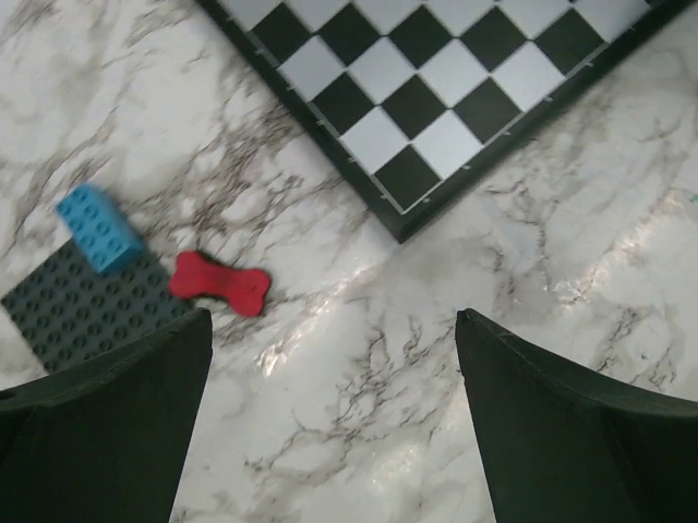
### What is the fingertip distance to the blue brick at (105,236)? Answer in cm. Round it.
Around 25 cm

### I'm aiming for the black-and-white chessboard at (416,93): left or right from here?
Right

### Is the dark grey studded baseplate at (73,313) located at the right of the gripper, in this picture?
No

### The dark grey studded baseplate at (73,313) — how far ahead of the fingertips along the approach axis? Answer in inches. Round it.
Around 4 in

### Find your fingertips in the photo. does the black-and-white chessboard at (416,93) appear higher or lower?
Higher

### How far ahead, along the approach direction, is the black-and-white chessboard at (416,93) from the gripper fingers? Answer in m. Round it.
Around 0.20 m

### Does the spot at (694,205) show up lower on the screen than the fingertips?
No

